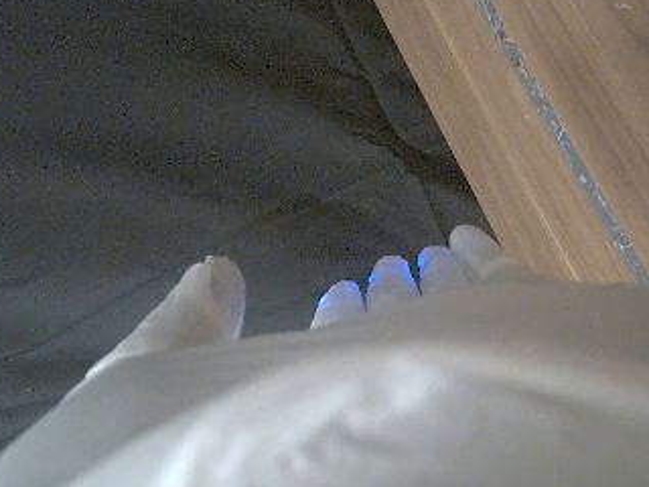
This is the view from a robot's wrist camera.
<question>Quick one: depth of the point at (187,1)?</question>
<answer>0.658 m, roughly.</answer>
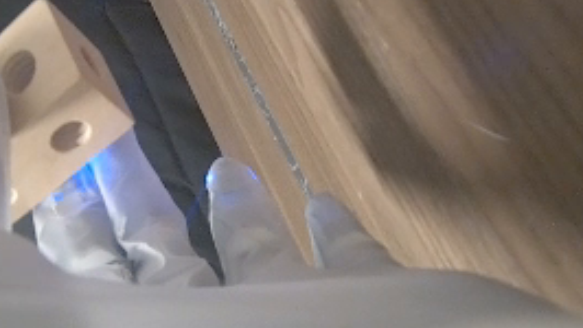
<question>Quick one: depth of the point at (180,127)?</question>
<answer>0.616 m, roughly.</answer>
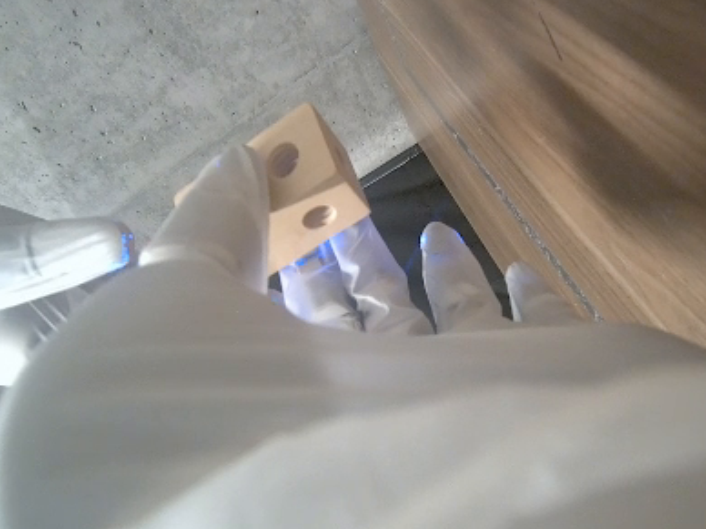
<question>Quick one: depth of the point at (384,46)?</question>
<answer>0.635 m, roughly.</answer>
